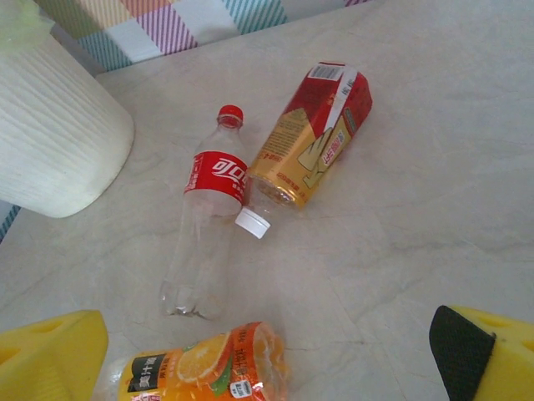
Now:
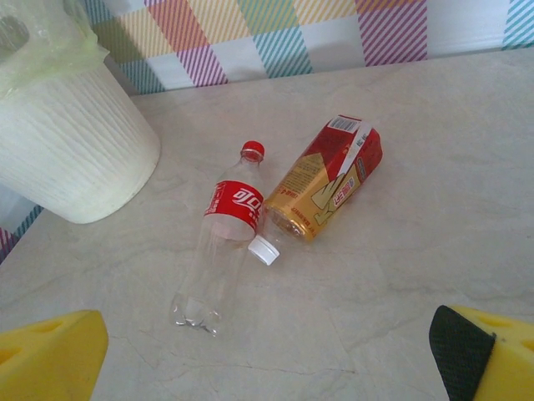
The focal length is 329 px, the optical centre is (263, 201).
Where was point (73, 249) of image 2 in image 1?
[56, 245]
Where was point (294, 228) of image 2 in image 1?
[283, 195]
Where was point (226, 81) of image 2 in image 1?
[195, 44]
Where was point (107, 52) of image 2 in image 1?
[52, 22]
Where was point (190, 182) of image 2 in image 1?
[169, 159]
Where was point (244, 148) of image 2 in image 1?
[220, 114]
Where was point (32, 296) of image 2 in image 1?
[21, 299]
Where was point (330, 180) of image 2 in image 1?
[317, 136]
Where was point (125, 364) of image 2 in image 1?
[123, 359]
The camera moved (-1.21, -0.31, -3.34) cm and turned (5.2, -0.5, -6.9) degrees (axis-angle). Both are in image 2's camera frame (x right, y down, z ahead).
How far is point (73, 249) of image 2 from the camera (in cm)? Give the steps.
Same point in image 1: (56, 245)
Lens distortion: small
With the camera's turn undone = (56, 245) rotated by (-5.2, 0.5, 6.9) degrees = (52, 250)
Parallax in x = 52 − 73 = -21 px
Pixels from centre = 52 − 263 = -211 px
Depth = (focal length × move right − pixels from centre × move ahead) ÷ parallax = (329 × (-1.21) − (-211) × (-3.34)) ÷ (-21) = (-398.09 − 704.74) ÷ (-21) = -1102.83 ÷ (-21) = 52.5 cm
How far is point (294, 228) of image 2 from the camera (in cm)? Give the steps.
Same point in image 1: (283, 195)
Lens distortion: small
With the camera's turn undone = (283, 195) rotated by (-5.2, 0.5, 6.9) degrees = (285, 227)
Parallax in x = 285 − 294 = -9 px, too small to triangulate
Depth by eye ≈ 33.3 cm
